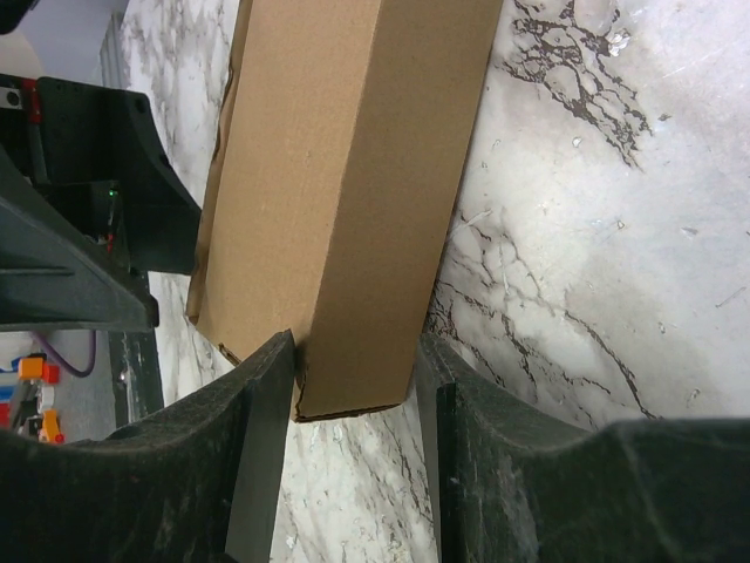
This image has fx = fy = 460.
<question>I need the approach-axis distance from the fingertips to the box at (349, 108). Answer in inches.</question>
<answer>1.8 inches</answer>
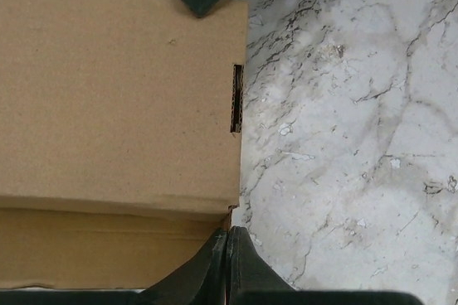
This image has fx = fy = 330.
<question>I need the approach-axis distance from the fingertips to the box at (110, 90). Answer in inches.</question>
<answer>1.3 inches</answer>
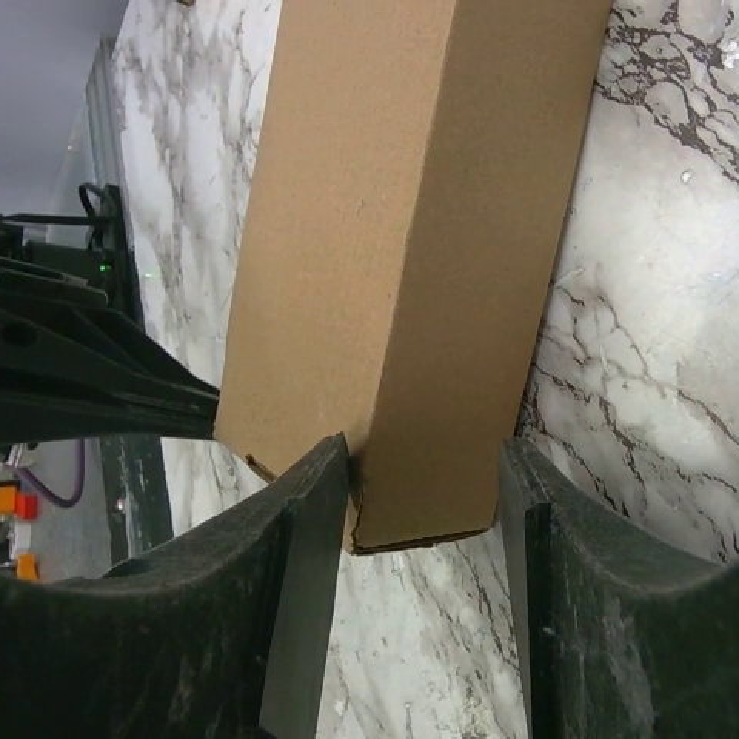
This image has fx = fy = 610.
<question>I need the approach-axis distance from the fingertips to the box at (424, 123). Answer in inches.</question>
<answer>1.9 inches</answer>
